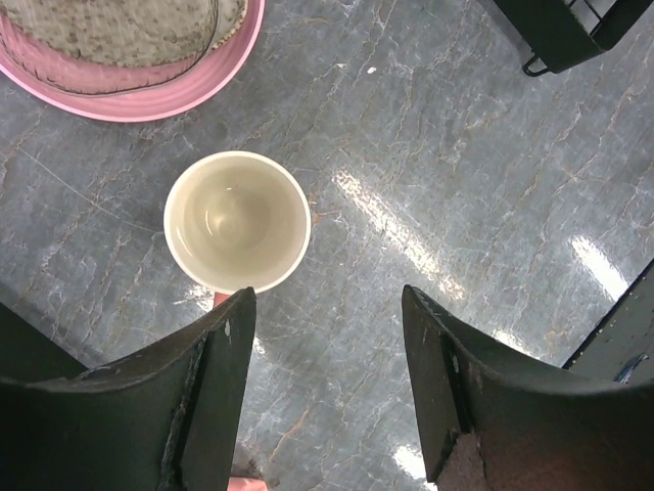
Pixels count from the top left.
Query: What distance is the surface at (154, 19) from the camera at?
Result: Around 28.9 cm.
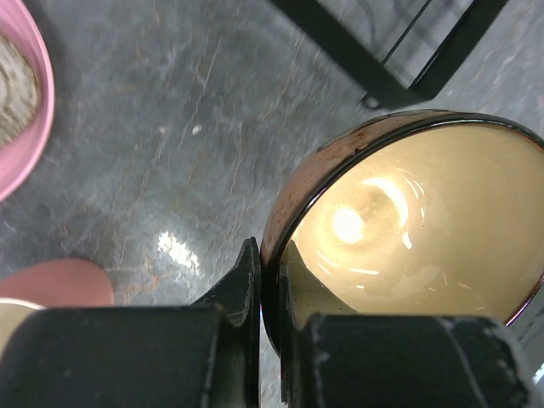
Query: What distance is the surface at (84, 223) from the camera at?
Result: Around 27.0 cm.
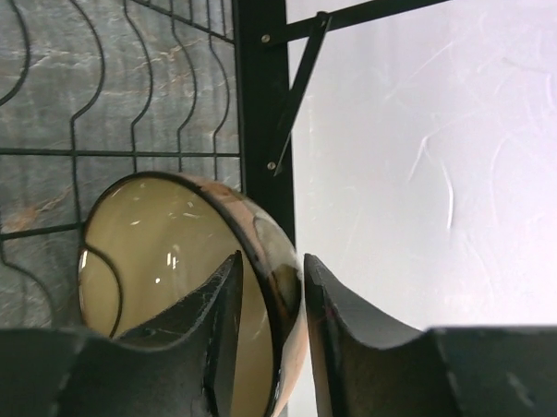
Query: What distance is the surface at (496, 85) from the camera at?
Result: Around 34.6 cm.
